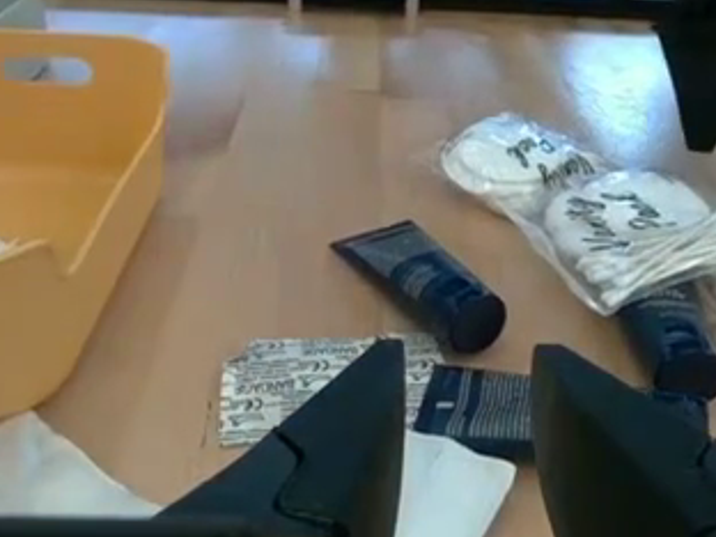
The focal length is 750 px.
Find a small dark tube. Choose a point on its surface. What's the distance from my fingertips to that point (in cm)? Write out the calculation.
Where the fingertips would meet: pixel (465, 373), depth ~ 11.0 cm
Small dark tube: pixel (398, 255), depth ~ 34.4 cm
Ahead = object depth - fingertip depth = 34.4 - 11.0 = 23.4 cm
Right of the fingertips ~ -1.0 cm
Down from the fingertips ~ -1.3 cm
Straight-line distance = sqrt(ahead**2 + right**2 + down**2) = sqrt(23.4**2 + (-1.0)**2 + (-1.3)**2) = 23.5 cm
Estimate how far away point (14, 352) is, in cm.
25.1
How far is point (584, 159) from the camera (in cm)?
42.2
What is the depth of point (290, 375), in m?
0.297
